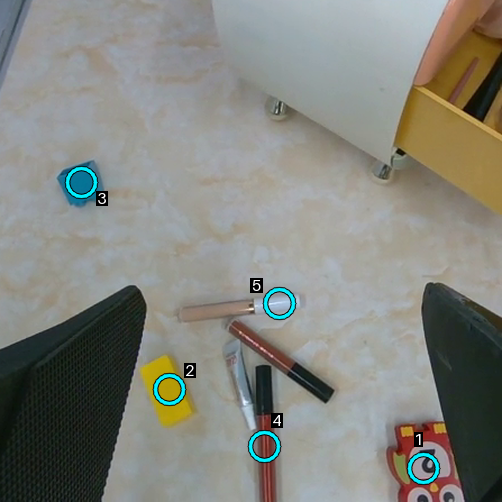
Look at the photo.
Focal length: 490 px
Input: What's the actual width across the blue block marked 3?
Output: 35 millimeters.
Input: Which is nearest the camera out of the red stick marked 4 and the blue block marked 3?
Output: The red stick.
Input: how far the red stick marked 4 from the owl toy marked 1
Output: 119 millimeters.
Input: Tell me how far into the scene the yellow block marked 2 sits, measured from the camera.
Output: 375 millimeters.
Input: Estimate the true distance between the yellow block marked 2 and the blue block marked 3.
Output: 209 millimeters.
